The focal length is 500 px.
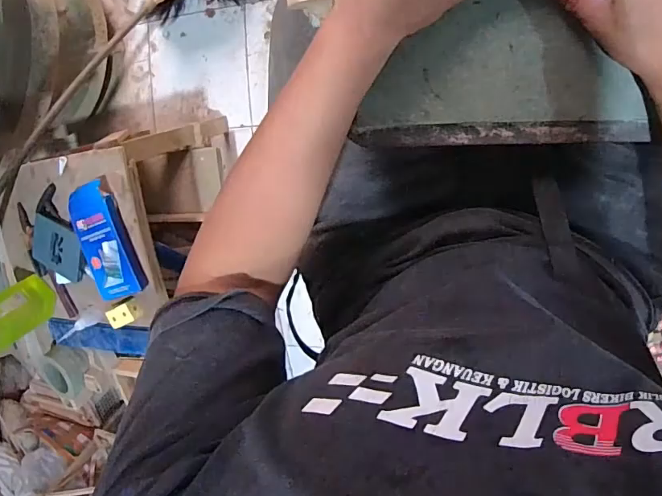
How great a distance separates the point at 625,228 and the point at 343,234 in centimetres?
28.5

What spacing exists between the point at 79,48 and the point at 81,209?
0.604 m

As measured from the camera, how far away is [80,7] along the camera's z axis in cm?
108.8

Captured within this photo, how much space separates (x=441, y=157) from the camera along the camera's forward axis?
45.6cm

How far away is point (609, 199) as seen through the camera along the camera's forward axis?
42.6cm

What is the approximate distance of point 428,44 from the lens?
38.0 centimetres

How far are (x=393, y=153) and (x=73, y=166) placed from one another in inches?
23.16

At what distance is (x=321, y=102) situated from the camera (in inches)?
13.95

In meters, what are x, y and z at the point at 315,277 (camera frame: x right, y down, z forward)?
(-0.017, 0.031, 0.530)

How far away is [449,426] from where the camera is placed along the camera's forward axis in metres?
0.251

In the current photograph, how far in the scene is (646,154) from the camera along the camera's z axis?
413 mm

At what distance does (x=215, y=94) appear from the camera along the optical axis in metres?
1.167

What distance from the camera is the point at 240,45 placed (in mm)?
1119

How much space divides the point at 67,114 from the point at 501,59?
4.123 ft

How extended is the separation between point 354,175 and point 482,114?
15.0 centimetres

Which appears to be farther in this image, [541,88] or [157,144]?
[157,144]

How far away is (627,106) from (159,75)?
3.769 ft

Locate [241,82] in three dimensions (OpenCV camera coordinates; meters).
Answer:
(-0.228, -0.388, 1.149)

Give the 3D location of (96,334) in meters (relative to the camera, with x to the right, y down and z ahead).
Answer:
(-0.448, 0.174, 0.857)
